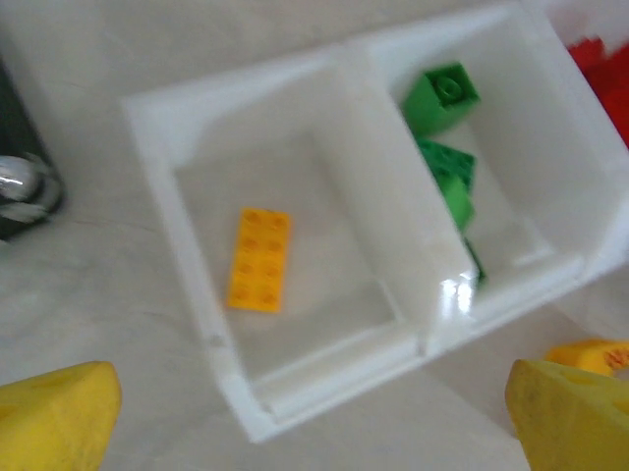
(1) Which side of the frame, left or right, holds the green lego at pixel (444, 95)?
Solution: Right.
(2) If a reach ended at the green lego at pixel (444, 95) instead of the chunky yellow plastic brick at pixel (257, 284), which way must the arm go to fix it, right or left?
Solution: Left.
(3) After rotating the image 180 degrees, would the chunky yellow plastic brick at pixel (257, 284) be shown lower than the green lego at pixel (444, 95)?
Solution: No.
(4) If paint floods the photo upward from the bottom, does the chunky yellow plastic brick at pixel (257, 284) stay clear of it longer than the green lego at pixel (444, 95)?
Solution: No.
